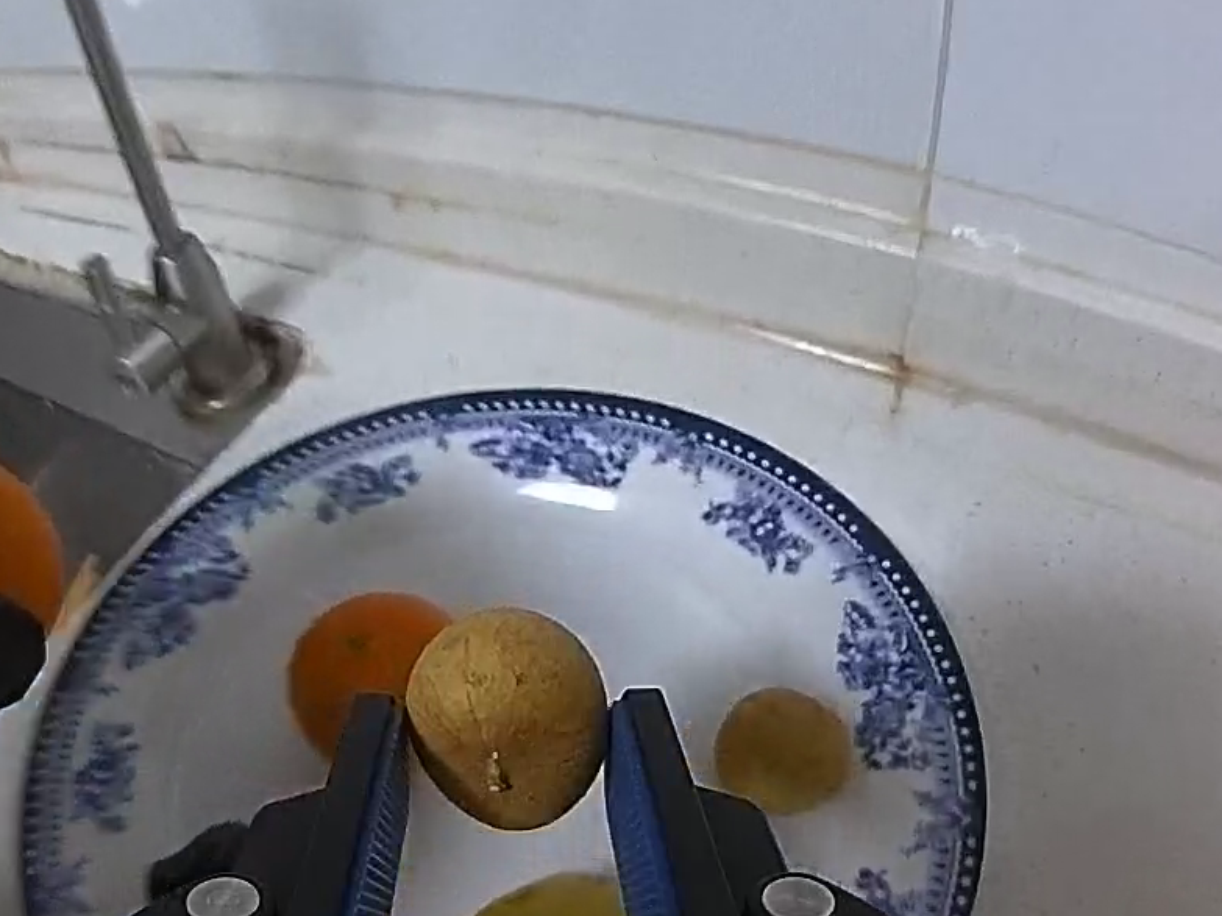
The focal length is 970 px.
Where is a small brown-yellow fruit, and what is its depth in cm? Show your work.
Location: (504, 699)
Endpoints: (433, 639), (586, 792)
Size in pixels = √((586 - 433)² + (792 - 639)²) = 216 px
Actual size ≈ 2.6 cm
Depth = focal length · actual size / size in pixels = 970 · 2.6 / 216 = 11.7 cm
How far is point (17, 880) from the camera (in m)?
0.197
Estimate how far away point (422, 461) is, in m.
0.265
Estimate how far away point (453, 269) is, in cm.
34.8
